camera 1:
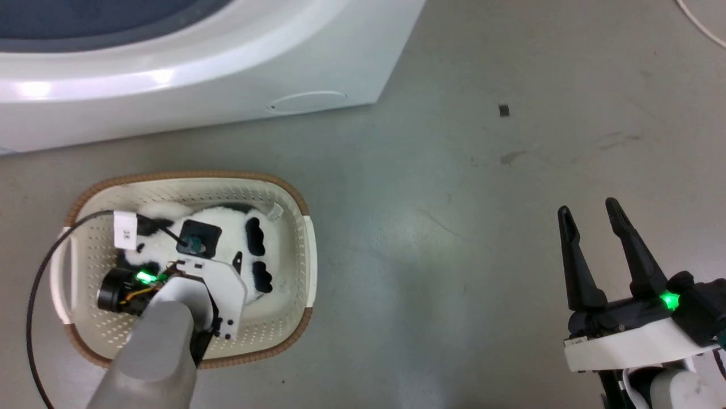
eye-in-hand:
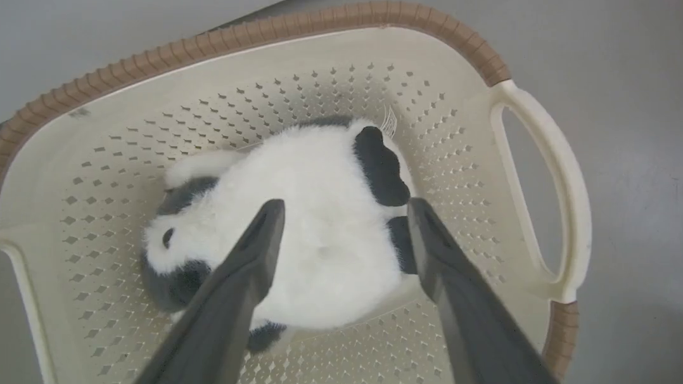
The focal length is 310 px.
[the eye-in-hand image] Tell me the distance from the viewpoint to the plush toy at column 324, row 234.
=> 20.4 centimeters
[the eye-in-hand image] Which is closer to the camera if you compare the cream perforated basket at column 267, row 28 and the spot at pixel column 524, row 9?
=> The cream perforated basket at column 267, row 28
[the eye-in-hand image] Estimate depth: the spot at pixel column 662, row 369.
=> 30.2 centimeters
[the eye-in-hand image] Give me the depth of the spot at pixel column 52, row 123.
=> 18.3 centimeters
